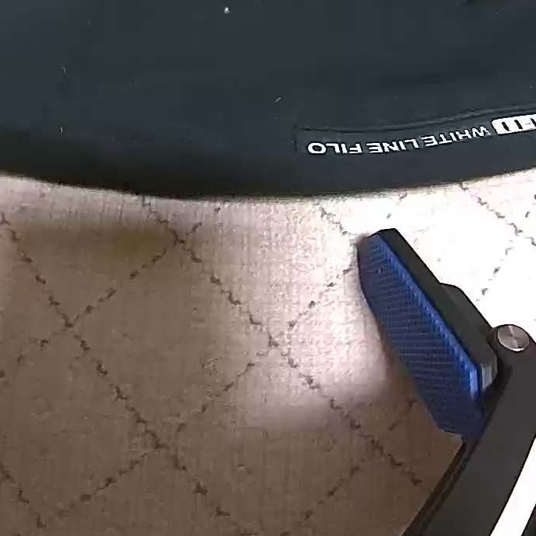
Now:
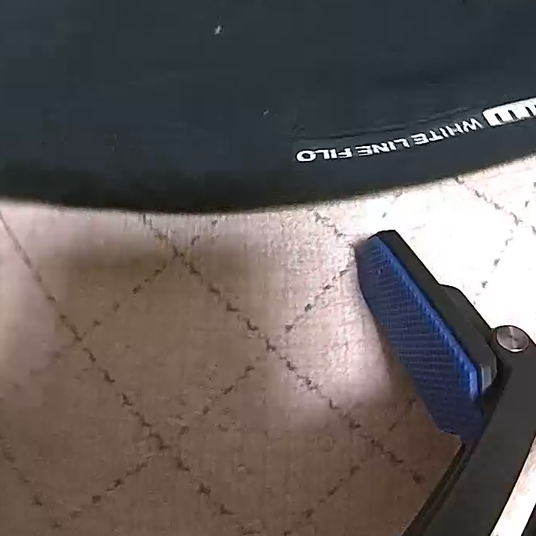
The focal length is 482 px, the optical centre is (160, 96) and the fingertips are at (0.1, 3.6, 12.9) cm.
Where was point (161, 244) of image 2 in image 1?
[160, 229]
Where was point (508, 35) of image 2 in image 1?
[515, 46]
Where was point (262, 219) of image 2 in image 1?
[266, 211]
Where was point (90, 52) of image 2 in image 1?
[90, 22]
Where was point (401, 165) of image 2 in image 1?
[408, 165]
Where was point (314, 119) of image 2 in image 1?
[315, 118]
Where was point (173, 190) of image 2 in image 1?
[174, 172]
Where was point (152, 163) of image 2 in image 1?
[153, 146]
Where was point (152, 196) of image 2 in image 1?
[151, 177]
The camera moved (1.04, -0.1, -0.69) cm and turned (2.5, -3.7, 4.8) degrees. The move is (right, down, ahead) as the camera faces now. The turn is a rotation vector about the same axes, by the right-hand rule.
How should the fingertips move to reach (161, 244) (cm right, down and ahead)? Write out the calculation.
Same point in image 1: (160, 229)
Lens distortion: small
Corrected for the turn = (160, 229) rotated by (-2.5, 3.7, -4.8) degrees = (204, 251)
Parallax in x = 204 − 161 = 43 px
Pixels from centre = 204 − 160 = 44 px
Depth = (focal length × move right − pixels from centre × move ahead) ÷ parallax = (482 × 1.04 − 44 × (-0.69)) ÷ 43 = (501.28 − (-30.36)) ÷ 43 = 531.64 ÷ 43 = 12.4 cm
Right of the camera = (x − centre x) × depth ÷ focal length = (161 − 160) × 12.4 ÷ 482 = 0.0 cm
Down from the camera = (y − centre y) × depth ÷ focal length = (244 − 96) × 12.4 ÷ 482 = 3.8 cm
From the fingertips = (right, down, depth) − fingertips = (0.0, 3.8, 12.4) − (0.1, 3.6, 12.9) = (-0.1, 0.2, -0.5) cm
Between the fingers? yes
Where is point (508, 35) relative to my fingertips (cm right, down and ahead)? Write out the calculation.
Same point in image 1: (515, 46)
Lens distortion: too large to triangulate
Estimated depth ≈ 12.7 cm
Right of the camera ≈ 11.4 cm
Down from the camera ≈ -2.0 cm
From the fingertips = (right, down, depth) − fingertips = (11.4, -2.0, 12.7) − (0.1, 3.6, 12.9) = (11.3, -5.6, -0.2) cm
Between the fingers? no
